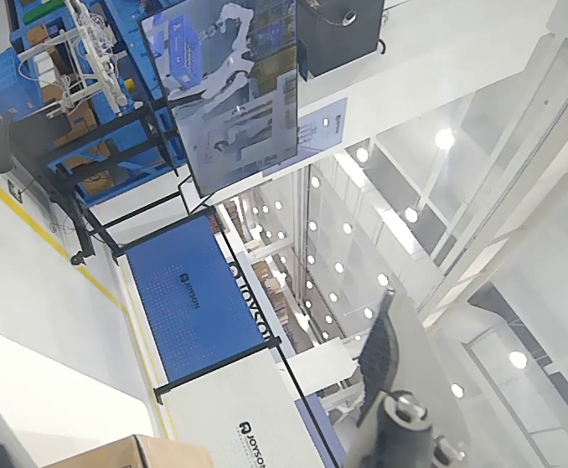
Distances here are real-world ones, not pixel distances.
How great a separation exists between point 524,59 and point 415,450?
513.6 centimetres

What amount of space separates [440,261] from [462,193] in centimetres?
112.9

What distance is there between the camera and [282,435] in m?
2.919

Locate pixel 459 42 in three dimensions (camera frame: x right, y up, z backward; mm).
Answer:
(1421, 1570, -3788)

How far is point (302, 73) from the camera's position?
357.2 cm

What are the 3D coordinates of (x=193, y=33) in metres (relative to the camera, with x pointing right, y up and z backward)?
(-0.461, 1.039, -2.117)

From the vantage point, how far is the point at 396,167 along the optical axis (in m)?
5.964

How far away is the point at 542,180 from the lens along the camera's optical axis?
4.832m

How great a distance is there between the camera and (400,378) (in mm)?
96

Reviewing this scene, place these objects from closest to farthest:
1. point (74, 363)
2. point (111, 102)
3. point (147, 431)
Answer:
point (147, 431) → point (74, 363) → point (111, 102)

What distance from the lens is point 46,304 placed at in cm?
191.7

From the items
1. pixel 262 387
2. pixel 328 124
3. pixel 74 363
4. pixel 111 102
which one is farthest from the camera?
pixel 328 124

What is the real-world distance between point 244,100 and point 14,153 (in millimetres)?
1421

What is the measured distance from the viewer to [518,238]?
5615 mm

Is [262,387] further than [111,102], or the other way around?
[262,387]

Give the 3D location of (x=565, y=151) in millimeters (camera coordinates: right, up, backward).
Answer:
(2822, 823, -4714)

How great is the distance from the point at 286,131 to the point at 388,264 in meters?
4.132

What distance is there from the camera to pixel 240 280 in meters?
3.672

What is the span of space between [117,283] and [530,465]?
20.926 ft

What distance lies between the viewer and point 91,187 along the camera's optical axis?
10.113ft

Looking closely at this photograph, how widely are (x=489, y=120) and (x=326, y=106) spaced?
2.251 metres

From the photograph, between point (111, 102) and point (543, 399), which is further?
point (543, 399)

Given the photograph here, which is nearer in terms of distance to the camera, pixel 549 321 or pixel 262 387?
pixel 262 387
